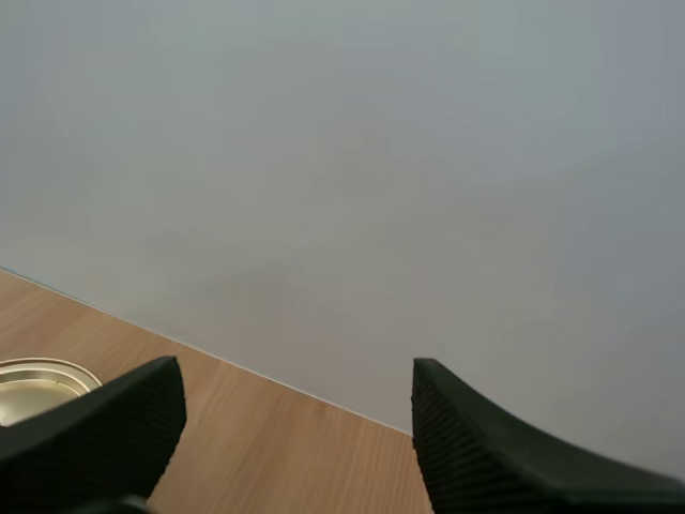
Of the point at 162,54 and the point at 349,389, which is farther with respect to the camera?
the point at 349,389

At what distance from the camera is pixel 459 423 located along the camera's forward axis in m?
0.080

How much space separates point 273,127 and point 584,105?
0.678ft

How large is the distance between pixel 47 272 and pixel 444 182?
52.7cm

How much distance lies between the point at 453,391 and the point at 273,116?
26.6cm

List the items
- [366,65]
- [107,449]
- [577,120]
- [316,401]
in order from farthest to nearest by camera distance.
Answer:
[316,401] > [366,65] > [577,120] > [107,449]

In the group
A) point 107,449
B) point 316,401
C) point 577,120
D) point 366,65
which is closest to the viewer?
point 107,449

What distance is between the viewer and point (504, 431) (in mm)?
73

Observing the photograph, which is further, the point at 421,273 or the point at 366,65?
the point at 421,273

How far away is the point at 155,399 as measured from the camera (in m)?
0.100

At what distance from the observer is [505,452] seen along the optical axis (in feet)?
0.211

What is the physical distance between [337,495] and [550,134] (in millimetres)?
367

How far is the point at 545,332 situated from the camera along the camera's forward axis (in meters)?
0.332

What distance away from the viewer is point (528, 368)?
1.176ft

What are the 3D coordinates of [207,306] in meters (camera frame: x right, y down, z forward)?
(-0.154, 0.051, 0.462)

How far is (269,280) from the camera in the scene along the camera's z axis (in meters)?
0.405

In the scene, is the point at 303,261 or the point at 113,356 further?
the point at 113,356

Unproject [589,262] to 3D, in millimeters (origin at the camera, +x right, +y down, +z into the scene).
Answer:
(171, 1, 289)

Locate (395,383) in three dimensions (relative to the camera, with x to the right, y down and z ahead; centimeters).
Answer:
(5.2, 12.6, 42.7)

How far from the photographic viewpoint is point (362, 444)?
1.469 feet

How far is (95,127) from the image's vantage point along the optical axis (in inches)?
14.61

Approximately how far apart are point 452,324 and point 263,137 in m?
0.220

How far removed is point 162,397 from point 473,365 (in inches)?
12.80
